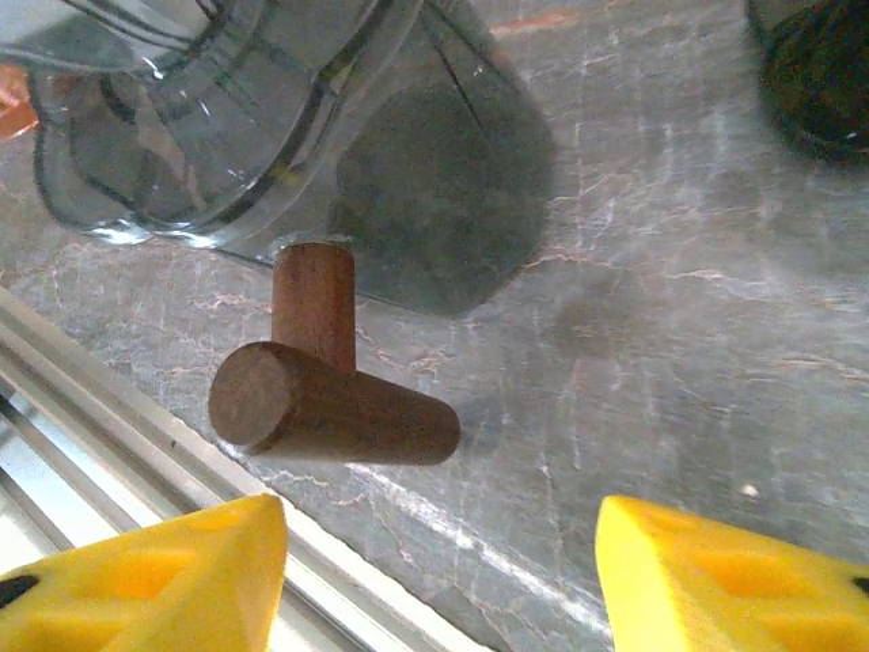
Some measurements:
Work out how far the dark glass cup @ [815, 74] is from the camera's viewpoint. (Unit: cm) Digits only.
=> 13.6
